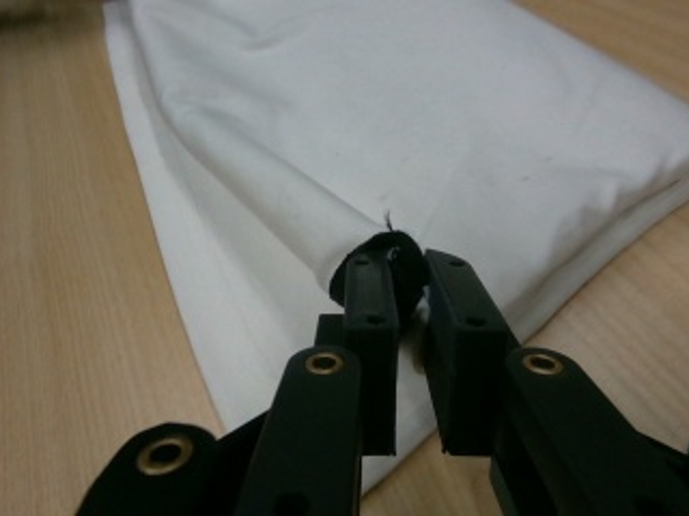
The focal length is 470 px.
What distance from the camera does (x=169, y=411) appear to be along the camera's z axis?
0.14 meters

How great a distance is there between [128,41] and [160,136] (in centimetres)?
12.2

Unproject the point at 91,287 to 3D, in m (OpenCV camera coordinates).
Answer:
(-0.097, 0.011, 0.182)

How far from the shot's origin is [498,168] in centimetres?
17.1

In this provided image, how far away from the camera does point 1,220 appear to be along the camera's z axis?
0.22 m

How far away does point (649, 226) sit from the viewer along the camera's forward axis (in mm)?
142

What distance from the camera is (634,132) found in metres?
0.17

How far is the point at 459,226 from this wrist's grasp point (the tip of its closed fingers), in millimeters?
58

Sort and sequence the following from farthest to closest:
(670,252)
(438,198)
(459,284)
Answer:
(438,198), (670,252), (459,284)

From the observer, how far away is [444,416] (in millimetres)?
77

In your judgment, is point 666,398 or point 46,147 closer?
point 666,398

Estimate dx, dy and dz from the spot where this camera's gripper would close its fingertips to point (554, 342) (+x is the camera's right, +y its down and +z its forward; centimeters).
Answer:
(4.7, 1.8, 1.9)

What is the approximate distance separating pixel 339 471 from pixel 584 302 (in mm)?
108

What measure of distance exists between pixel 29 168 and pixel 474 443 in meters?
0.26

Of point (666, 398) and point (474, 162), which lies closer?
point (666, 398)

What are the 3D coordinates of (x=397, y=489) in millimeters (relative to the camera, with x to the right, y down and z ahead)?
(13, 59, 118)

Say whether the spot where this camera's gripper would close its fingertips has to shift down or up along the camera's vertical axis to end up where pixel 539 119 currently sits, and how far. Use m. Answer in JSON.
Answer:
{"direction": "up", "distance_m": 0.061}

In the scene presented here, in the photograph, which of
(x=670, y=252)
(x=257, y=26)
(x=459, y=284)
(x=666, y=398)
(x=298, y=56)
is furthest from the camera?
(x=257, y=26)

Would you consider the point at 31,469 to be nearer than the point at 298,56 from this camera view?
Yes

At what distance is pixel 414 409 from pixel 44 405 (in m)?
0.12

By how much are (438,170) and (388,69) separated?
0.07 metres

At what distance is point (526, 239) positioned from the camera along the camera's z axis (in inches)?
5.39

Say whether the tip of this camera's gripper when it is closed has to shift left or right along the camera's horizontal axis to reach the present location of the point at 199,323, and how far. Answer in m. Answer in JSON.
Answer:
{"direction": "left", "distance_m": 0.062}

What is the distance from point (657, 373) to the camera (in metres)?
0.12

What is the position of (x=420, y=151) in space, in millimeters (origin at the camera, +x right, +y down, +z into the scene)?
(31, -43, 187)

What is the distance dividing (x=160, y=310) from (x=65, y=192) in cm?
9.8

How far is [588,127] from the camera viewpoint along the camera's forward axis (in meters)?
0.17
